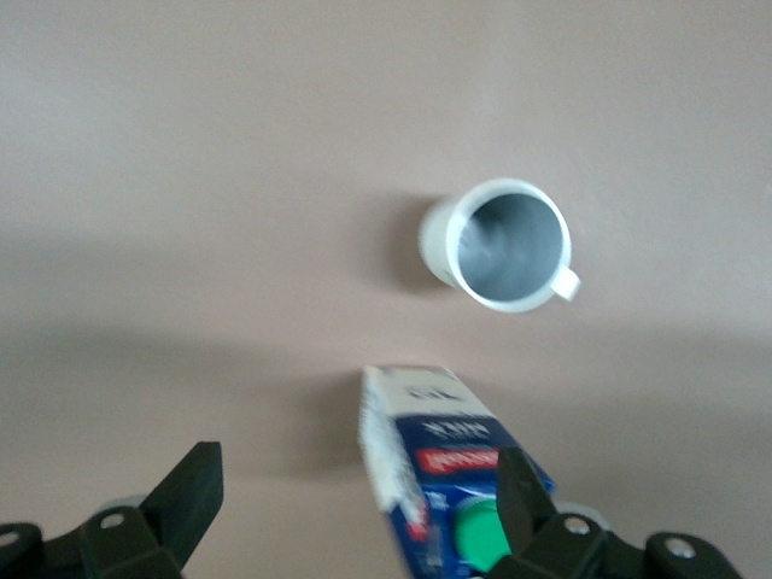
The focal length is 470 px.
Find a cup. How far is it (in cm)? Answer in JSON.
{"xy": [495, 241], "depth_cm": 39.5}
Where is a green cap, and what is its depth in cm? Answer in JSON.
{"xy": [480, 542], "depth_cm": 21.2}
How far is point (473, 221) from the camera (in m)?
0.391
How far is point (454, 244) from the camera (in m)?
0.302
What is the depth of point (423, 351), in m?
0.399
